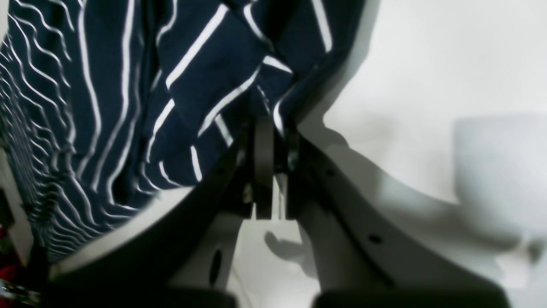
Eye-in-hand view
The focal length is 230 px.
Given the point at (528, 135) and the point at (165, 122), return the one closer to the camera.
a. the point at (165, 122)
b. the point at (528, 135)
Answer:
b. the point at (528, 135)
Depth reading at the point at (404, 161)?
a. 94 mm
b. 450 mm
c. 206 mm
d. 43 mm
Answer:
a. 94 mm
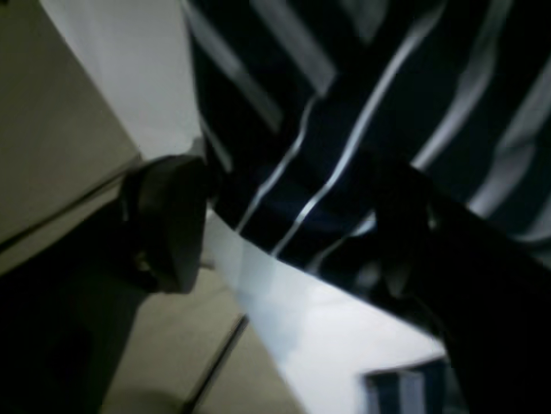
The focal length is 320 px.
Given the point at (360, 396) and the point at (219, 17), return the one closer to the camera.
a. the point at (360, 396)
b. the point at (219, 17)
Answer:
b. the point at (219, 17)
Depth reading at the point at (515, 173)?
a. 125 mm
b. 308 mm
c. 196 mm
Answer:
a. 125 mm
